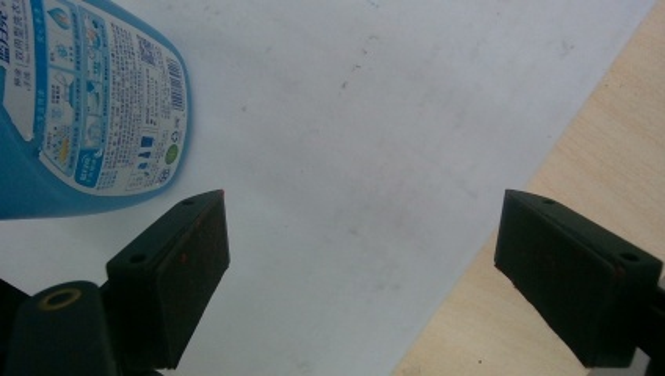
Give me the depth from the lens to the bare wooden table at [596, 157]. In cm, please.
21.8 cm
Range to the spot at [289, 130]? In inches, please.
8.9 in
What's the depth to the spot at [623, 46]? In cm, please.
20.6 cm
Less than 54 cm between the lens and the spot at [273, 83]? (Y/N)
Y
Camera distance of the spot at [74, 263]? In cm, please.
25.2 cm
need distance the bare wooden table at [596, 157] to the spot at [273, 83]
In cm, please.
21.4 cm
